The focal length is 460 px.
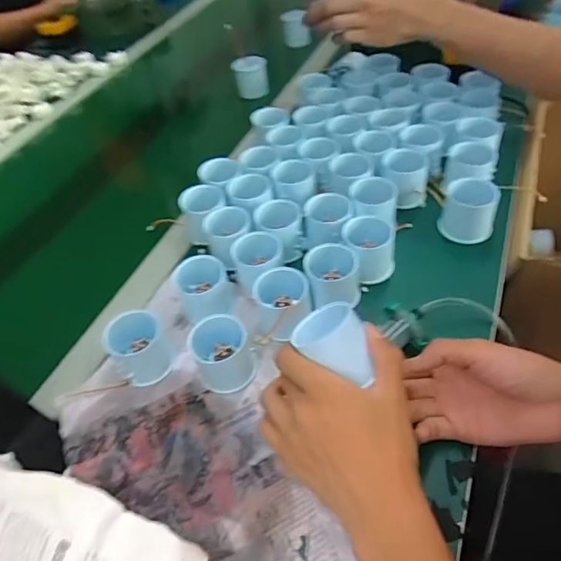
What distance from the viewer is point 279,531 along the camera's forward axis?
0.335 meters

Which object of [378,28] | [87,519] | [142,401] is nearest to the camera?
[87,519]

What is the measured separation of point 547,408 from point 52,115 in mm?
938

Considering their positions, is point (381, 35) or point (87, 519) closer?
point (87, 519)

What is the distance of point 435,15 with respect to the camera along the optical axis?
65.5 centimetres

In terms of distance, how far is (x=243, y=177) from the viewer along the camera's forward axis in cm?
55.2

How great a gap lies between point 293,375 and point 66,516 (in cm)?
16.2

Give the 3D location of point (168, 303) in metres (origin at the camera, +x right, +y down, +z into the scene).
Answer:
(-0.121, 0.025, 0.495)

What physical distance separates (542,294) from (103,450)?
1.578 ft

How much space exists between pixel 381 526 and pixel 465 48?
697 millimetres

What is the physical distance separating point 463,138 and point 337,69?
276 mm

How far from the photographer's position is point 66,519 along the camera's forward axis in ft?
0.870

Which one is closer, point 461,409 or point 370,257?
point 461,409

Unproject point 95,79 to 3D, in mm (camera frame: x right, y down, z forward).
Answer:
(-403, -436, 993)

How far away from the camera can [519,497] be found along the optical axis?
1.733 ft

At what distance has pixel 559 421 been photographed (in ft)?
1.041

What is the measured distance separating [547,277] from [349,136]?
286mm

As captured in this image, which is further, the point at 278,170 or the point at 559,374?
the point at 278,170

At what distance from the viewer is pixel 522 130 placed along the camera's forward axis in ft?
2.106

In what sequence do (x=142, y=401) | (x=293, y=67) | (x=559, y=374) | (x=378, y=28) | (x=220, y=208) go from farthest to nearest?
1. (x=293, y=67)
2. (x=378, y=28)
3. (x=220, y=208)
4. (x=142, y=401)
5. (x=559, y=374)

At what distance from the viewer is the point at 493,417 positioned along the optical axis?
13.36 inches

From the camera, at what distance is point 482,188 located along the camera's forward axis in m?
0.497

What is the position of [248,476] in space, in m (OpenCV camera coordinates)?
(-0.025, 0.156, 0.363)
